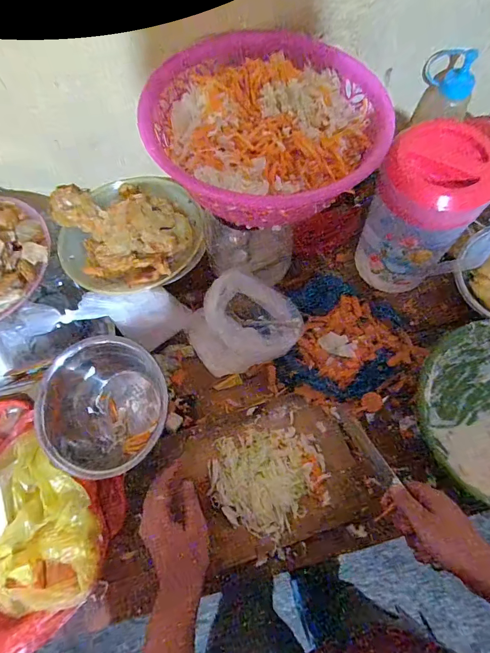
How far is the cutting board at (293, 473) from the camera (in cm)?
51.8
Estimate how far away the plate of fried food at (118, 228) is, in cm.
58.2
